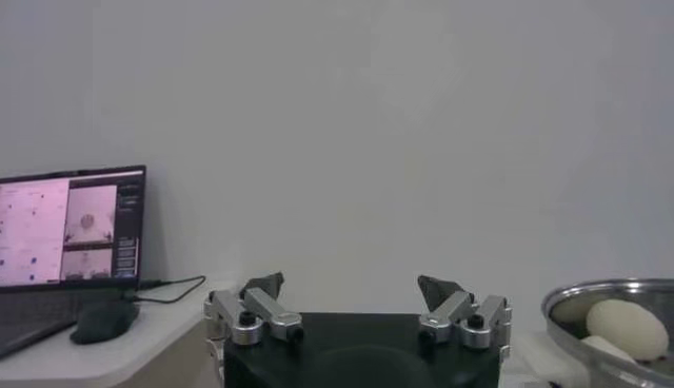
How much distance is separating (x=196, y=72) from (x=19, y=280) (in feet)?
1.824

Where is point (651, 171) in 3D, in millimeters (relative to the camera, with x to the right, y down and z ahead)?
(544, -42, 596)

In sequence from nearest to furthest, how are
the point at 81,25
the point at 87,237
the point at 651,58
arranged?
1. the point at 651,58
2. the point at 87,237
3. the point at 81,25

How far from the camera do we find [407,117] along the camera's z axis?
659mm

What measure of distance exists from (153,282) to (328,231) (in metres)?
0.385

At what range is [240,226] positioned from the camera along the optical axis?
708mm

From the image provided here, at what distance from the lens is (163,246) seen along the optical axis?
2.398ft

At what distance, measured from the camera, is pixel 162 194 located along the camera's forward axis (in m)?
0.730

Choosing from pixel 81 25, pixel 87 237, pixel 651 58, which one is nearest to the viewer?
pixel 651 58

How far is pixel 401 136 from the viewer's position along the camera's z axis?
2.169 ft

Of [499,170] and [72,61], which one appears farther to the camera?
[72,61]

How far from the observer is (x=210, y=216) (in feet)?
2.350

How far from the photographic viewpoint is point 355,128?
2.209ft

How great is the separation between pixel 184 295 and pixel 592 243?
0.742 metres

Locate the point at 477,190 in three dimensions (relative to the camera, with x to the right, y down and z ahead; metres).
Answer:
(0.258, -0.010, 0.643)

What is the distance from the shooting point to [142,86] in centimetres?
73.3

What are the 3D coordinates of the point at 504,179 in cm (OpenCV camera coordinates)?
(30.6, -2.9, 63.6)

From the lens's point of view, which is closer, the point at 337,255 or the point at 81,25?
the point at 337,255

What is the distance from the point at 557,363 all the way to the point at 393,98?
19.33 inches

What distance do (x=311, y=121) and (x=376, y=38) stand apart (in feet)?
0.665

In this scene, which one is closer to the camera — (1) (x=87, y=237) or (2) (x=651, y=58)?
(2) (x=651, y=58)

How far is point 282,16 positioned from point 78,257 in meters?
0.634

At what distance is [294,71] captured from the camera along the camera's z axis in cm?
68.9
